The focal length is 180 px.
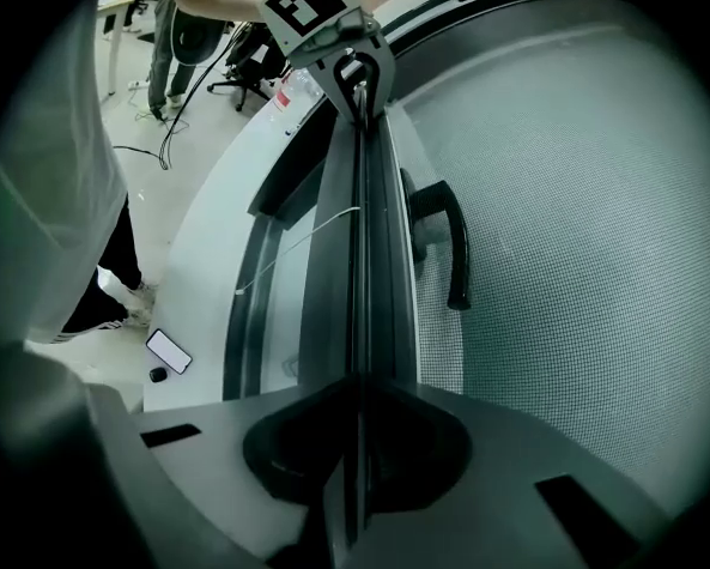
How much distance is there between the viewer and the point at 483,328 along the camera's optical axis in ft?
0.430

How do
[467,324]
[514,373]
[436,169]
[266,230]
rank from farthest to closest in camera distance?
[266,230] → [436,169] → [467,324] → [514,373]

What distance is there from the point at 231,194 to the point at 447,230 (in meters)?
0.920

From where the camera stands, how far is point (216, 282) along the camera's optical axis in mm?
647

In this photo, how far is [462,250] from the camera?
0.126m

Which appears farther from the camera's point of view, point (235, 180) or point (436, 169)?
point (235, 180)

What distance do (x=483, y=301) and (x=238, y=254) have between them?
85.3 centimetres

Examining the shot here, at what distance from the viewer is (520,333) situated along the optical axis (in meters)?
0.108

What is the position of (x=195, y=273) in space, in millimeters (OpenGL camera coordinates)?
(-643, 43, -601)

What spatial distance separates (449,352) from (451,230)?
107mm

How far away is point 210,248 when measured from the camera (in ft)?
2.106

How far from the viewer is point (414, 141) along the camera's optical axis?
0.818 ft

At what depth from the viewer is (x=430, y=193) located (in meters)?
0.157

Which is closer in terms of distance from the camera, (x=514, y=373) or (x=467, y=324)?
(x=514, y=373)

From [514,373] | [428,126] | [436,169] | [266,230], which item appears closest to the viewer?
[514,373]

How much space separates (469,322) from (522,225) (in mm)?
102

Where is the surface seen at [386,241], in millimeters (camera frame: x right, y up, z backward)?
(25, 34, -140)

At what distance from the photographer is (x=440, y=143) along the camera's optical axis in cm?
21.3

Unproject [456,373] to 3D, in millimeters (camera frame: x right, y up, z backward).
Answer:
(88, -78, -136)

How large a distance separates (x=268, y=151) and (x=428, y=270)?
108.3 cm

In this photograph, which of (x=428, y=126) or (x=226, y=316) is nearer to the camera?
(x=428, y=126)

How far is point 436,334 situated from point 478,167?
0.197 meters

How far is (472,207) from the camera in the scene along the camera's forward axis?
16.2 centimetres
